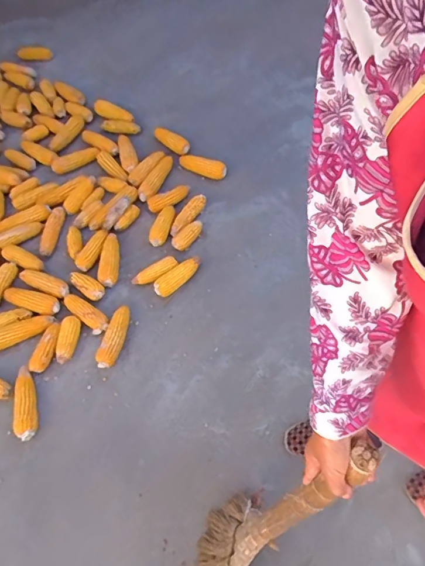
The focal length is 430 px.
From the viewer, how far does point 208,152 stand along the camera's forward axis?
5.915 ft

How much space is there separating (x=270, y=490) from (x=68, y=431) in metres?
0.568

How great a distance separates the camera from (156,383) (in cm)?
124.4

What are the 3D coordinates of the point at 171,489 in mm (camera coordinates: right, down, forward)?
(-105, 526, 1083)

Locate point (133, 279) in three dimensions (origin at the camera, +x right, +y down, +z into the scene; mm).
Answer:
(-261, -11, 1411)

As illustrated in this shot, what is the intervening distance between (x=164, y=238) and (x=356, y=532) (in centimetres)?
103.5

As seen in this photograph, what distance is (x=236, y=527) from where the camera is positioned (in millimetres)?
884

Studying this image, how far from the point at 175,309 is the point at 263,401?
15.86 inches

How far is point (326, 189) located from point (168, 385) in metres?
0.989

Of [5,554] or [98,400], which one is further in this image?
[98,400]

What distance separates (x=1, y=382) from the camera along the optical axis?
122.7 centimetres

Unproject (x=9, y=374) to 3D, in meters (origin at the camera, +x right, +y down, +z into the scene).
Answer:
(-0.607, 0.274, 1.272)

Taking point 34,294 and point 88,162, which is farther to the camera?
point 88,162

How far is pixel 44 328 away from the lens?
1320 mm

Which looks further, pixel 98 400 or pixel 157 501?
pixel 98 400

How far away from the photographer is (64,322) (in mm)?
1315

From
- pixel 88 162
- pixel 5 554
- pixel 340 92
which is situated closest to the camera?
pixel 340 92

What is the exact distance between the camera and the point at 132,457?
112.4 centimetres

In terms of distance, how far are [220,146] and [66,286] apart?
88.9 centimetres

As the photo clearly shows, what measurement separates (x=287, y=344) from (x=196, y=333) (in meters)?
0.281

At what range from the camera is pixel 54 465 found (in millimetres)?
1130

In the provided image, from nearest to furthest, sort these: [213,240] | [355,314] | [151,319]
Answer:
[355,314] < [151,319] < [213,240]

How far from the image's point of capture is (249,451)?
112.1 cm
